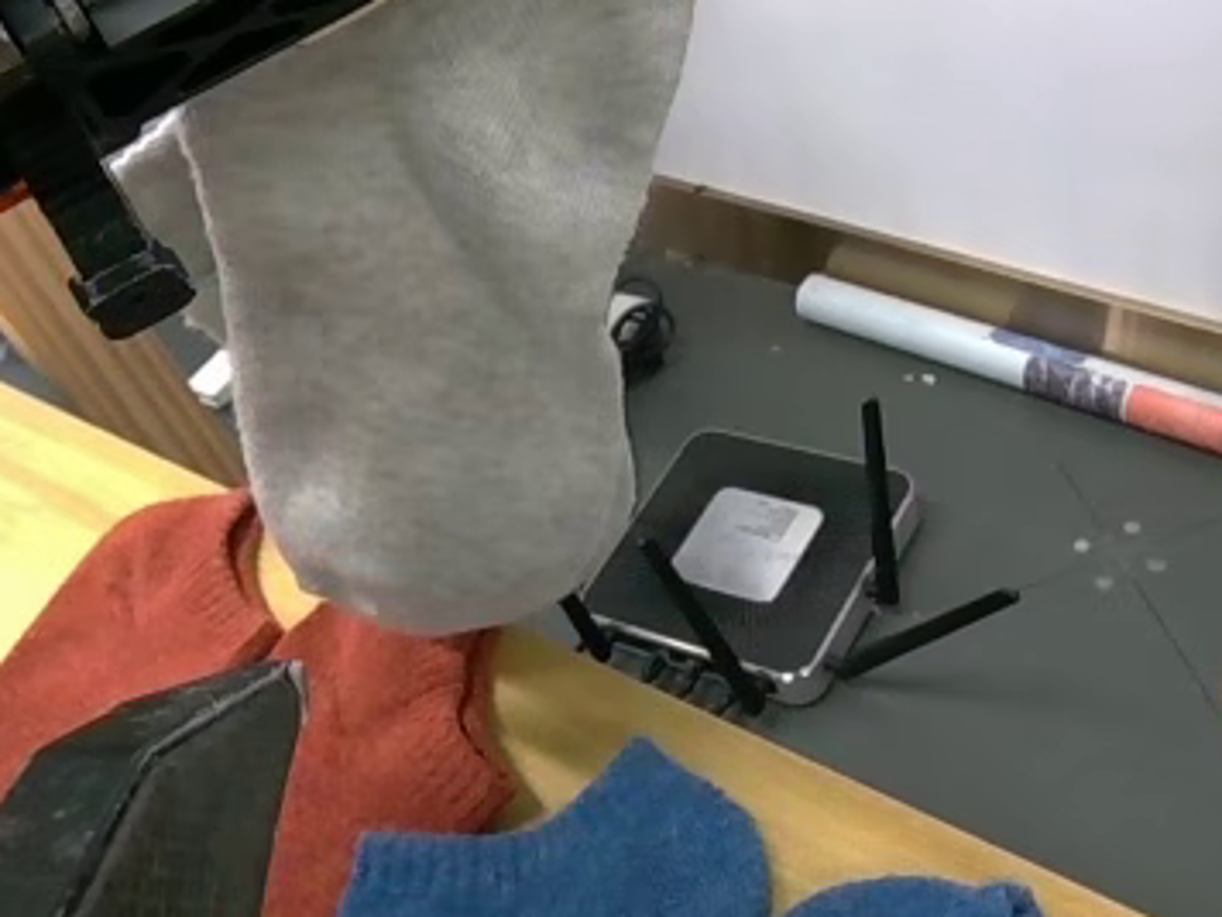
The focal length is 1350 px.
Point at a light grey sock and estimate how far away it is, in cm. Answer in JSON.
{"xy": [403, 496], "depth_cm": 27.3}
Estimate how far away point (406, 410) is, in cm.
25.9
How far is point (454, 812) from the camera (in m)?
0.339
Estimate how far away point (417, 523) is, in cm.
27.8
